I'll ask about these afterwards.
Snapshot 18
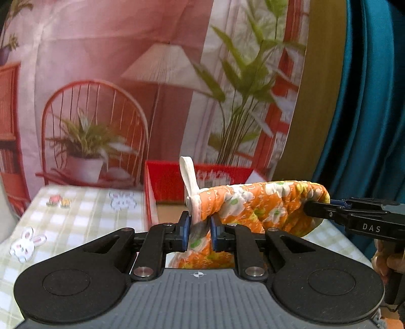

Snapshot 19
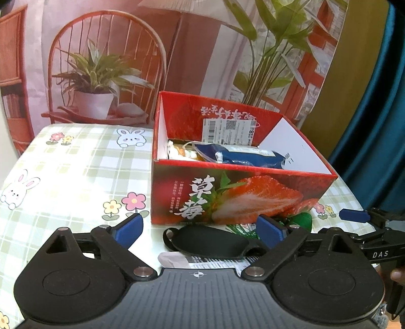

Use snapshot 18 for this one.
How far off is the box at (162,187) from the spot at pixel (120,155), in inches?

8.2

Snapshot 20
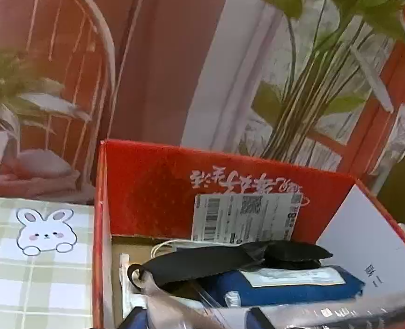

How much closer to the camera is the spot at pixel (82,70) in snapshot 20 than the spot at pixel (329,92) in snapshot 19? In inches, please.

4.6

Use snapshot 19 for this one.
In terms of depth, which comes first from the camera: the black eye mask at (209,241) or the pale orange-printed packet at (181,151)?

black eye mask

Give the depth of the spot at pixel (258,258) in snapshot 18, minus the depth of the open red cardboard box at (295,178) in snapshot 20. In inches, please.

-13.0

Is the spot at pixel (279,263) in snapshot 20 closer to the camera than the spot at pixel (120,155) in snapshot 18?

yes

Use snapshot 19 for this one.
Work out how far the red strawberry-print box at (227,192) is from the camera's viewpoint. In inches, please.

9.7

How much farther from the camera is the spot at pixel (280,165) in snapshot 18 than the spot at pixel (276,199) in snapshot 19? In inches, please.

19.2

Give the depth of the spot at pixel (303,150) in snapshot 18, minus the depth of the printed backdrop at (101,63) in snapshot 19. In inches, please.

13.5

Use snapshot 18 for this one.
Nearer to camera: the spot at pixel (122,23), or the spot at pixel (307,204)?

spot at pixel (307,204)

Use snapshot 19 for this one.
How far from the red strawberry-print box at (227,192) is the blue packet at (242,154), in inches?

3.5

